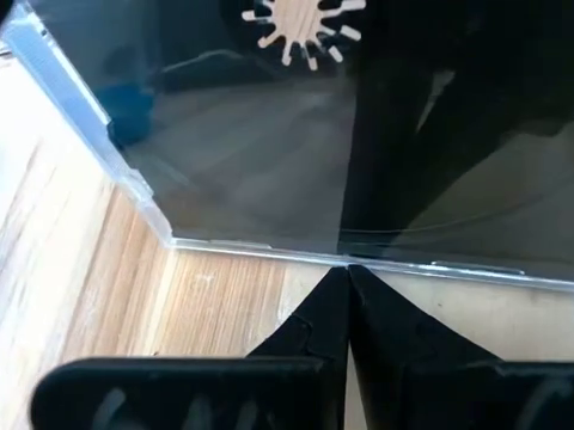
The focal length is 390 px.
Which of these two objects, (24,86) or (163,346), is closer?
(163,346)

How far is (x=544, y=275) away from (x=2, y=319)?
0.599 ft

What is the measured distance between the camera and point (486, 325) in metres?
0.10

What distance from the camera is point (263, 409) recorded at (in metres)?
0.04

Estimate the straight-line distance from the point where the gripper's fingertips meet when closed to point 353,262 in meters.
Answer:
0.008

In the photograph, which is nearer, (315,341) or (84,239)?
(315,341)

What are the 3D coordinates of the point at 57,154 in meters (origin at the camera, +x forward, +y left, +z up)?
(0.166, 0.094, 0.025)

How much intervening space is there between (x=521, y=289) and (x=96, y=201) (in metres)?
0.15

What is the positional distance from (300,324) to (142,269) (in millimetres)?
83

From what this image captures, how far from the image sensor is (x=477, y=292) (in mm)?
99

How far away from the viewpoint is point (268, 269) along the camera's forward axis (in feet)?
0.39

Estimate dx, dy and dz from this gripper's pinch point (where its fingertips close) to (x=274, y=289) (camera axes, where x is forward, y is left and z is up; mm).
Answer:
(8, 22, -2)

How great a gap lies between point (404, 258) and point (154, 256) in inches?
3.27

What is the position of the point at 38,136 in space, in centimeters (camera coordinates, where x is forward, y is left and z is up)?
(17.4, 10.6, 3.4)

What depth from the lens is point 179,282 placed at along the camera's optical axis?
0.13 meters

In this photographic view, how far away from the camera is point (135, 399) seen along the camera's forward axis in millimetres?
36

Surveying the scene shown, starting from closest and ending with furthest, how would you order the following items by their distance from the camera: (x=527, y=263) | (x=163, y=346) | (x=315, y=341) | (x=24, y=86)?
1. (x=315, y=341)
2. (x=527, y=263)
3. (x=163, y=346)
4. (x=24, y=86)

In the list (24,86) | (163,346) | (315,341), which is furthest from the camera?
(24,86)

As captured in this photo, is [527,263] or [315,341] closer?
[315,341]

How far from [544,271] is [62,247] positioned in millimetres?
160

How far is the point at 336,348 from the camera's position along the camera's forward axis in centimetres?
6.2

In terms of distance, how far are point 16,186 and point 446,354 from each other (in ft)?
0.59

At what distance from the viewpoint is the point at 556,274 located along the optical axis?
0.306 ft

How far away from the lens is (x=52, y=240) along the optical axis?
15.3 centimetres

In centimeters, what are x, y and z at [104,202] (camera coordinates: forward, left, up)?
(15.0, 6.8, 0.5)

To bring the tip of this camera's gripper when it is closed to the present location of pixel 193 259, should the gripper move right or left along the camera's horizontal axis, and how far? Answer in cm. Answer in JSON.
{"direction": "left", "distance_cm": 4.9}

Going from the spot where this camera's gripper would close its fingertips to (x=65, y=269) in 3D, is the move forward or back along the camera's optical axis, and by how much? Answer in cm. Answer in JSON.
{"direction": "forward", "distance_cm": 3.9}
